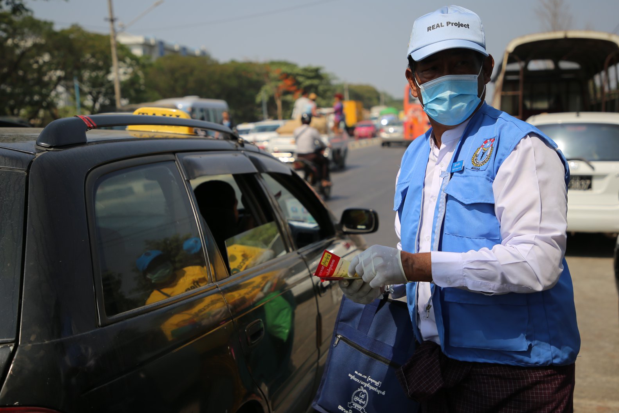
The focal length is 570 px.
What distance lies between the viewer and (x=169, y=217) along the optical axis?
2.18m

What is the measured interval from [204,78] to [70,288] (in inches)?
2631

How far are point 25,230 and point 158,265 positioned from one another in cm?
54

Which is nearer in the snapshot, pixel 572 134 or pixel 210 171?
pixel 210 171

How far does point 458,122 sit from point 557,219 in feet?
1.54

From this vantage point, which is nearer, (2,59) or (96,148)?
(96,148)

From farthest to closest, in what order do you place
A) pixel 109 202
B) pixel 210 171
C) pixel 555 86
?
pixel 555 86, pixel 210 171, pixel 109 202

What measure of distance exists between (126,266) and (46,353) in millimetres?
452

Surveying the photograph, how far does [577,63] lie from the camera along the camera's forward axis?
13943 millimetres

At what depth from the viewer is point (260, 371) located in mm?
2256

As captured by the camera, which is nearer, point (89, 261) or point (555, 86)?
point (89, 261)

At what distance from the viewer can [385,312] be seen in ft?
6.26

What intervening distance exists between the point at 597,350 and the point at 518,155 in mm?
3556

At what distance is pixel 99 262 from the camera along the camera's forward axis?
68.4 inches

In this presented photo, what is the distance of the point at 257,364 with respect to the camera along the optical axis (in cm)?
223

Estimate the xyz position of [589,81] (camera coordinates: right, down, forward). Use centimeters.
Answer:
(697, -310, 1411)

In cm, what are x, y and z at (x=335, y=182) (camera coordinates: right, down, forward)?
(74, -69, 1653)

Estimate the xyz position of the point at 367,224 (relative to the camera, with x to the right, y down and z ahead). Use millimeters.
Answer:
(352, 109, 3451)

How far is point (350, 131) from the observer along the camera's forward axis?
170 ft

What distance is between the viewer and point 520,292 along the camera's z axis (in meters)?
1.53

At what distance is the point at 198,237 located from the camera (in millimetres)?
2258

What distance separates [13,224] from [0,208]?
61mm

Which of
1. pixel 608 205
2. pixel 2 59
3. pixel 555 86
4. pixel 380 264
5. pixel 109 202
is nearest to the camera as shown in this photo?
pixel 380 264
